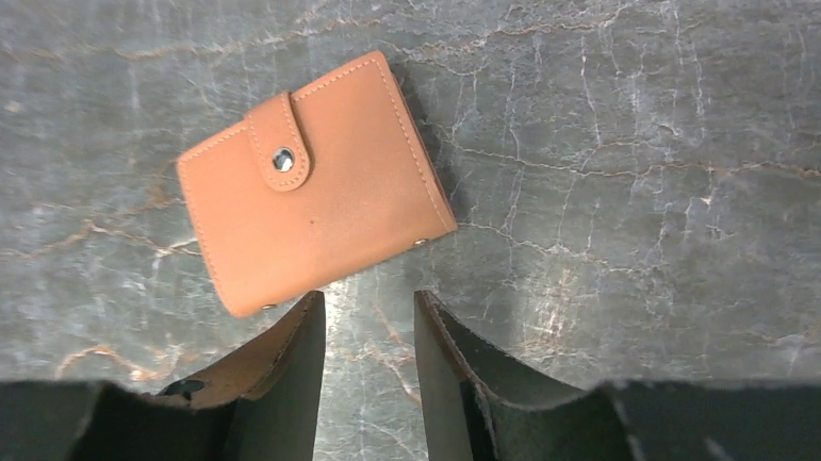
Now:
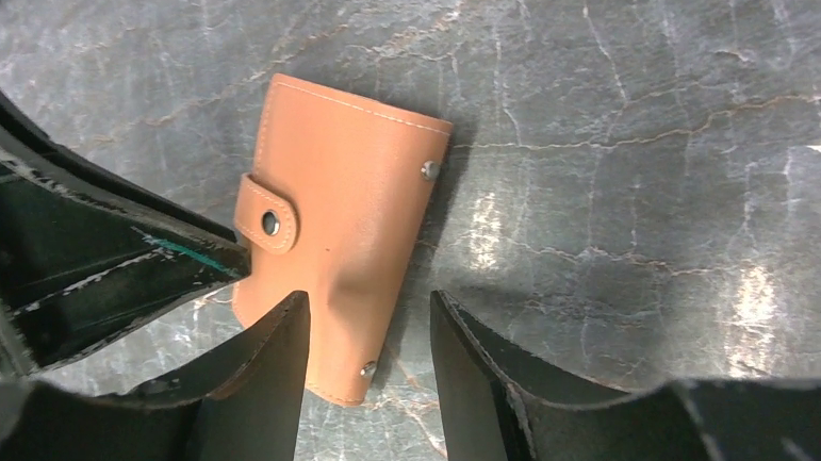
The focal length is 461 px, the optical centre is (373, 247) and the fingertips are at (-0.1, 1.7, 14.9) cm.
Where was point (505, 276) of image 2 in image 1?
[489, 258]
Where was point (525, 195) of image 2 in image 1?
[516, 198]
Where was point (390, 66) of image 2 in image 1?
[416, 69]
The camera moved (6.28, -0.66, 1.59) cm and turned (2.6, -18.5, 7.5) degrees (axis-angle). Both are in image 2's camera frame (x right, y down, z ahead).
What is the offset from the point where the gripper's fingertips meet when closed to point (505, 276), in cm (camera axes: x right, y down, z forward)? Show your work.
In image 1: (489, 258)
Lens distortion: small
Corrected for the turn = (489, 258) rotated by (-2.6, 18.5, -7.5) degrees = (670, 254)
Disparity in x = 670 - 505 = 165 px
Pixels from centre = 670 - 373 = 297 px
Depth = (focal length * move right - pixels from centre * move ahead) / disparity = (461 * 6.28 - 297 * 1.59) / 165 = (2895.08 - 472.23) / 165 = 2422.85 / 165 = 14.7 cm
Right of the camera = (x - centre x) * depth / focal length = (505 - 373) * 14.7 / 461 = 4.2 cm
Down from the camera = (y - centre y) * depth / focal length = (276 - 247) * 14.7 / 461 = 0.9 cm
Offset = (right, down, depth) - fingertips = (4.2, 0.9, 14.7) - (-0.1, 1.7, 14.9) = (4.3, -0.8, -0.2) cm
Between the fingers? maybe
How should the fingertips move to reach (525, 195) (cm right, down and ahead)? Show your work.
In image 1: (516, 198)
Lens distortion: small
Corrected for the turn = (516, 198) rotated by (-2.6, 18.5, -7.5) degrees = (695, 180)
Disparity in x = 695 - 525 = 170 px
Pixels from centre = 695 - 373 = 322 px
Depth = (focal length * move right - pixels from centre * move ahead) / disparity = (461 * 6.28 - 322 * 1.59) / 170 = (2895.08 - 511.98) / 170 = 2383.1 / 170 = 14.0 cm
Right of the camera = (x - centre x) * depth / focal length = (525 - 373) * 14.0 / 461 = 4.6 cm
Down from the camera = (y - centre y) * depth / focal length = (195 - 247) * 14.0 / 461 = -1.6 cm
Offset = (right, down, depth) - fingertips = (4.6, -1.6, 14.0) - (-0.1, 1.7, 14.9) = (4.7, -3.3, -0.9) cm
Between the fingers? no
